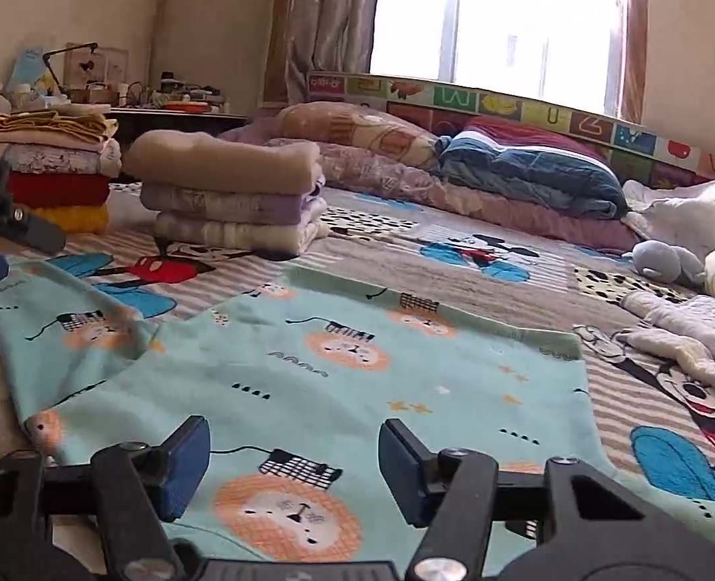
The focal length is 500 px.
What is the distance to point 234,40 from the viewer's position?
6.668 ft

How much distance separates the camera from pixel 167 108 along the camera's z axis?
1.742 metres

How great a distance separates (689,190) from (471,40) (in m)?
0.992

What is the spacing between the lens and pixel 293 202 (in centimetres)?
60.3

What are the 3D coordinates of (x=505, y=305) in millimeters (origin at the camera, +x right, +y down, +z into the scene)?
(172, 16, 558)

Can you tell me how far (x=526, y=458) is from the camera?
26.6cm

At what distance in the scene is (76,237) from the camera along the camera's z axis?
1.882 ft

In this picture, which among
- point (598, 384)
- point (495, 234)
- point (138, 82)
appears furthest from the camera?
point (138, 82)

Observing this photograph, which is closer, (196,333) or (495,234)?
(196,333)

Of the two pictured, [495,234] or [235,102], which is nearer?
[495,234]

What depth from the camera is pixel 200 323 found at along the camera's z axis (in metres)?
0.355

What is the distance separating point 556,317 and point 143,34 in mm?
2426

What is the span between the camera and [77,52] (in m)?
1.712

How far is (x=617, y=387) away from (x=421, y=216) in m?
0.798

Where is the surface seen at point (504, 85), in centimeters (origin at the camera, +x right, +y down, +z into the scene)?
(58.7, -79.2, 176.2)

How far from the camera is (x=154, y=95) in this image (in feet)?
6.350

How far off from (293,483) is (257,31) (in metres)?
2.197
